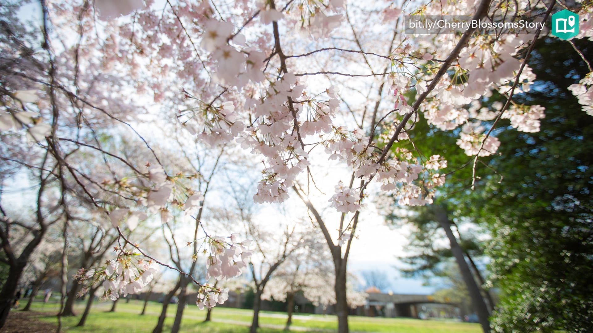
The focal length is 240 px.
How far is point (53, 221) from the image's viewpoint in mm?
3629

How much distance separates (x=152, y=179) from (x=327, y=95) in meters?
0.95

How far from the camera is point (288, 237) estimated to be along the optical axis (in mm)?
7434

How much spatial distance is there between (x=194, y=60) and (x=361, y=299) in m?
20.5

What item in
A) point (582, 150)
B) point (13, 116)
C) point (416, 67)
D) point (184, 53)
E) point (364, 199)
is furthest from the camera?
point (582, 150)

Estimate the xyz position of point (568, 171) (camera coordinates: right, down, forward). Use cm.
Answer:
(410, 8, 359)

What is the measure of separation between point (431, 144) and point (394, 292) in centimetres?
3105

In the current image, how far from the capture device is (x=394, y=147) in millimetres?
3498

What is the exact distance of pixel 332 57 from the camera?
4.39m

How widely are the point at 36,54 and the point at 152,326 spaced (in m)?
11.4

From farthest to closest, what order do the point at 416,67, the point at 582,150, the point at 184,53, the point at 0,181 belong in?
the point at 0,181 > the point at 582,150 > the point at 184,53 > the point at 416,67

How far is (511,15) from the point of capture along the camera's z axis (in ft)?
7.18

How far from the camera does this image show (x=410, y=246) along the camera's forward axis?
1129cm

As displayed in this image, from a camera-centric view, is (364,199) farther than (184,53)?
No

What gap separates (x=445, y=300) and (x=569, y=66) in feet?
90.5

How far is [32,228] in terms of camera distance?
11.3 ft

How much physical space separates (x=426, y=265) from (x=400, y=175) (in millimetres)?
12100

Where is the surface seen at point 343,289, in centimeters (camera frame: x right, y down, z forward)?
(55, 145, 280)

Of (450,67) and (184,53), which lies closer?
(450,67)

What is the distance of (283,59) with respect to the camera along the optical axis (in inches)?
37.1

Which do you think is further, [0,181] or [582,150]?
[0,181]

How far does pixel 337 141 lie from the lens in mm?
1448

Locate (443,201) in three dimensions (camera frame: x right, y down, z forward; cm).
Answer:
(465, 111, 753)
